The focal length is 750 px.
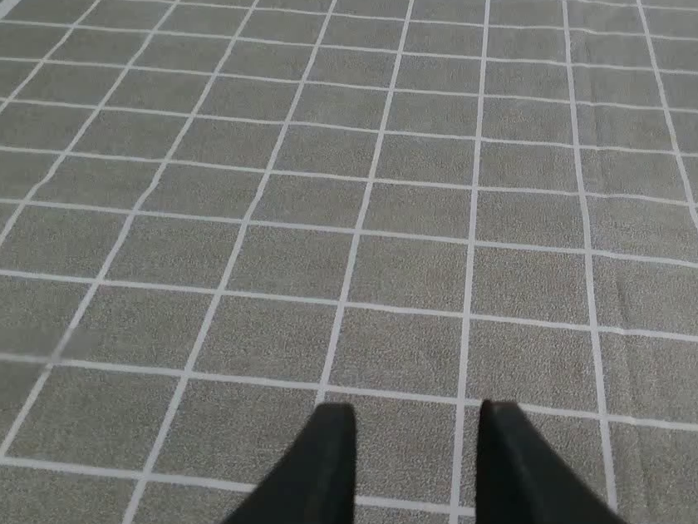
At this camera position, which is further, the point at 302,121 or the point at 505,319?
the point at 302,121

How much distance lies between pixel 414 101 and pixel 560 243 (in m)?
0.121

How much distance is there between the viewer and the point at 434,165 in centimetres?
34.6

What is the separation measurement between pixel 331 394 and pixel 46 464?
9.0 centimetres

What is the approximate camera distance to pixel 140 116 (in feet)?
1.232

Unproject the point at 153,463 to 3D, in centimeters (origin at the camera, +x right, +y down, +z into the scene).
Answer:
(-6.0, 6.2, 23.7)

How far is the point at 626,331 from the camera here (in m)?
0.272

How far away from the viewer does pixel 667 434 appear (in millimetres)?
241

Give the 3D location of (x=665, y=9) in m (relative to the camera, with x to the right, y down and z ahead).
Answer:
(0.196, -0.157, 0.458)

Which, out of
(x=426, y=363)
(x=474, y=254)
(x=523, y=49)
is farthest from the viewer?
(x=523, y=49)

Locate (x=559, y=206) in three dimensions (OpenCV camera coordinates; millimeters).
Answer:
(92, -24, 324)

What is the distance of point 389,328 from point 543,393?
0.060 m

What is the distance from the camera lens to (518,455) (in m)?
0.095

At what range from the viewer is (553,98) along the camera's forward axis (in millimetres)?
386

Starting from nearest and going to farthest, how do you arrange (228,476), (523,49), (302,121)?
1. (228,476)
2. (302,121)
3. (523,49)

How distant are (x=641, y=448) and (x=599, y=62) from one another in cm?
24.9

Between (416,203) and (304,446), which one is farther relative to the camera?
(416,203)

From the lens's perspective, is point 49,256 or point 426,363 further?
point 49,256

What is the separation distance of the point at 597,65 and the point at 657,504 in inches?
10.39

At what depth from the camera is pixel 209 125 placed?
36.9 cm

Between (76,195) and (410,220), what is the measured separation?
0.473ft

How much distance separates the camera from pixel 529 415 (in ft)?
0.809

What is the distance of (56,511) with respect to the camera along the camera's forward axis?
226 millimetres
